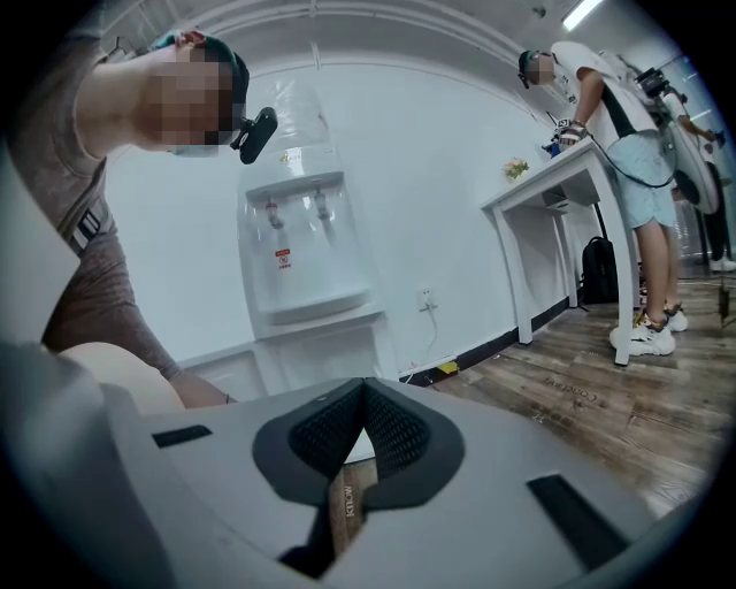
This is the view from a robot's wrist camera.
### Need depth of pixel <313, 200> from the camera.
about 38.9 centimetres

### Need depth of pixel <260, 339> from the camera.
about 34.0 centimetres

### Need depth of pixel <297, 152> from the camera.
about 35.5 centimetres

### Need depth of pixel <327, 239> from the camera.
about 39.1 centimetres

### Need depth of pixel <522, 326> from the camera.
about 71.6 centimetres

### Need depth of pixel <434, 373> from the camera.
about 67.8 centimetres

